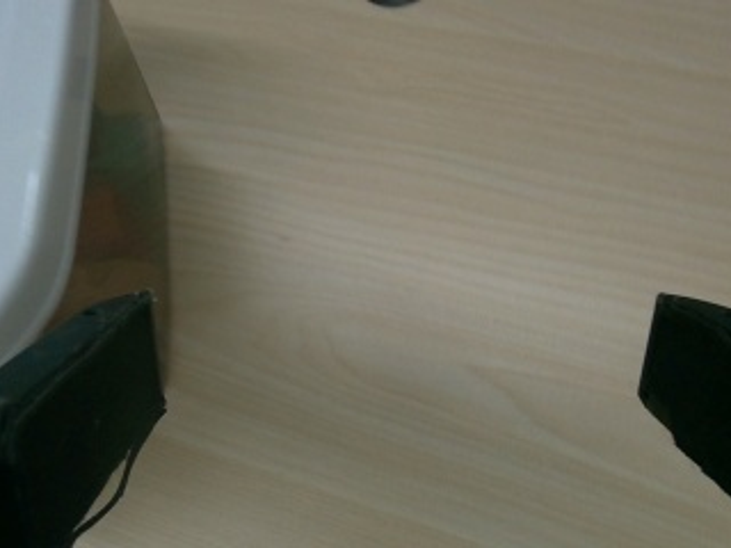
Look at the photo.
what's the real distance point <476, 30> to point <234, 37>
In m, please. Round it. About 0.16 meters apart.
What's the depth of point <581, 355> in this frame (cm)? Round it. The depth is 22 centimeters.
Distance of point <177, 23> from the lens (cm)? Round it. Its depth is about 34 centimeters.
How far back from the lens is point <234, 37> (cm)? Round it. The camera is 33 centimeters from point <234, 37>.
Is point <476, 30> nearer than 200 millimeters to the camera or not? No.
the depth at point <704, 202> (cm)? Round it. 26 centimeters, roughly.
